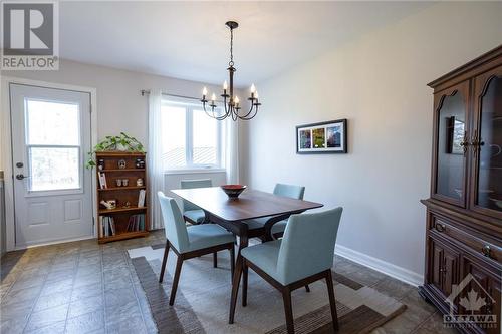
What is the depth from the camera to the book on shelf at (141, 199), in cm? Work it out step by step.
Opposite edges: (142, 189), (140, 207)
True size across the view ≈ 27.7 cm
Apparent size = √((142 − 140)² + (207 − 189)²) = 18 px
Focal length ≈ 240 px
Depth = focal length × true size ÷ apparent size = 240 × 27.7 ÷ 18 = 369.3 cm
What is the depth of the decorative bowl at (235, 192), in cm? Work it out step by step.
Opposite edges: (220, 187), (246, 187)
True size across the view ≈ 26.0 cm
Apparent size = 246 − 220 = 26 px
Depth = focal length × true size ÷ apparent size = 240 × 26.0 ÷ 26 = 240.0 cm
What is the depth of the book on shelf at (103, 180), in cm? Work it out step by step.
Opposite edges: (101, 172), (104, 188)
True size across the view ≈ 24.3 cm
Apparent size = √((104 − 101)² + (188 − 172)²) = 16 px
Depth = focal length × true size ÷ apparent size = 240 × 24.3 ÷ 16 = 364.5 cm
